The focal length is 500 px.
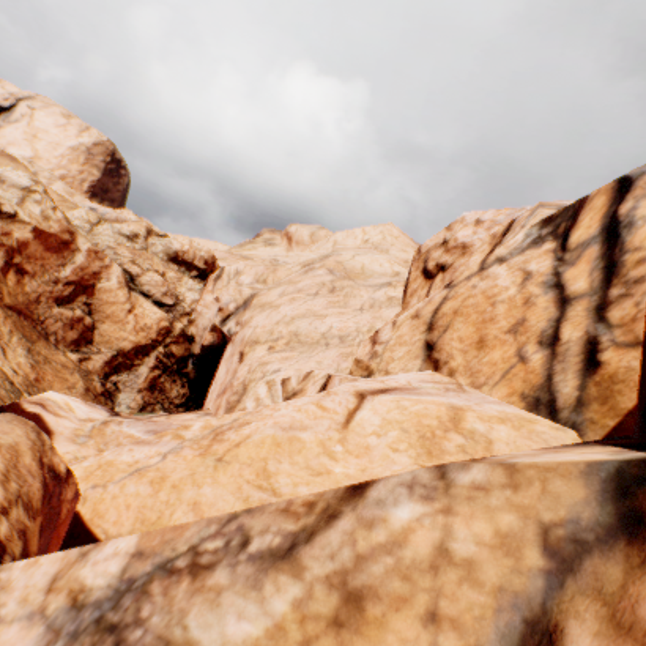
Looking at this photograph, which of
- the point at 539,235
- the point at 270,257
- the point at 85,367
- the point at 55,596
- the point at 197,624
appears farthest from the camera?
the point at 270,257

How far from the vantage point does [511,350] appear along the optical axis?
11.3m

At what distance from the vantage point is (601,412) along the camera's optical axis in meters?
8.62

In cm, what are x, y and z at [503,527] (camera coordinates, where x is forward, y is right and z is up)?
(318, 122, -138)

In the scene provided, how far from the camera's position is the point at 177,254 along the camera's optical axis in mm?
31236

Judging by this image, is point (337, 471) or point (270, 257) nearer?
point (337, 471)

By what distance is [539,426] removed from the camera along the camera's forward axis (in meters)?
9.20

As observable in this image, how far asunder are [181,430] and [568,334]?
9.47m

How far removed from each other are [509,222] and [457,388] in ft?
23.9

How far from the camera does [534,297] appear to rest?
1180 centimetres

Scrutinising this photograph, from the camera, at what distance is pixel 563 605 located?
275cm

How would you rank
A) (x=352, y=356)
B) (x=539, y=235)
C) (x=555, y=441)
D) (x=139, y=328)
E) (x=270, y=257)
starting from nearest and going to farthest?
(x=555, y=441), (x=539, y=235), (x=352, y=356), (x=139, y=328), (x=270, y=257)

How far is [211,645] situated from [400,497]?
1702mm

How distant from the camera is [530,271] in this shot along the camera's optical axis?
41.3ft

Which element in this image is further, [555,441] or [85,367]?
[85,367]

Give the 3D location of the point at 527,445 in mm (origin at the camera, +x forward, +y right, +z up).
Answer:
(8885, 3808, -2283)

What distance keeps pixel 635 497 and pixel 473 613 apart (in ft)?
4.12

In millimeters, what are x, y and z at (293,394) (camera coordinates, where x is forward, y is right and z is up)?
(15591, -851, -2288)

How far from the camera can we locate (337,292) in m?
22.8

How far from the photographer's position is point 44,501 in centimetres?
736

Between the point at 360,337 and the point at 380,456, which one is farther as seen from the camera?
the point at 360,337

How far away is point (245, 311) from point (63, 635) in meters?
20.5

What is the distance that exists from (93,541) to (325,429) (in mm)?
4867
